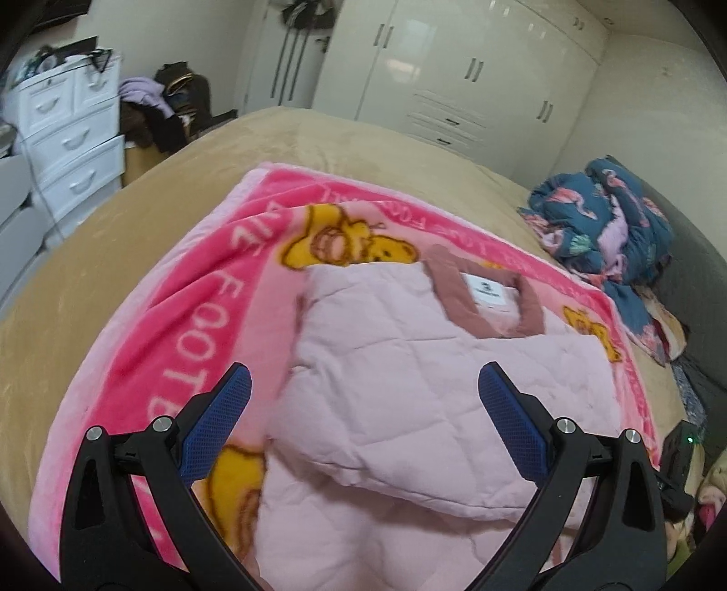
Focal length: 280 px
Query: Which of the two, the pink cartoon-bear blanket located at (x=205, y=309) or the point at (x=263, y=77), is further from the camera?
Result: point at (x=263, y=77)
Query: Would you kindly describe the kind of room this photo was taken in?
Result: It appears to be a bedroom with a large bed and white built-in wardrobes.
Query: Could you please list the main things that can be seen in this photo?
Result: In view are a pale pink quilted jacket, a pink blanket with cartoon characters, a bed, bundled floral bedding, white wardrobes, a white chest of drawers and black gripper fingers with blue pads.
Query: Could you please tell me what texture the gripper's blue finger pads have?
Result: Fine raised ridges or bumps
